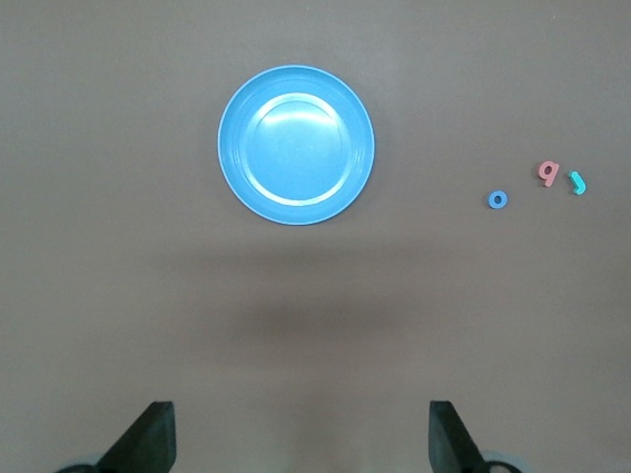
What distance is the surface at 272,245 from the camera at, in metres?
0.597 metres.

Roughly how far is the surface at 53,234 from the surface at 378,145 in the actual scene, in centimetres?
45.5 centimetres.

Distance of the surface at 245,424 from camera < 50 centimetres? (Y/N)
N.

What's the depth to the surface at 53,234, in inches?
23.4 inches.

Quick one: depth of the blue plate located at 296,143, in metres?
0.564 metres.

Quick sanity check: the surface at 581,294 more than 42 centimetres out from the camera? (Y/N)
Y.

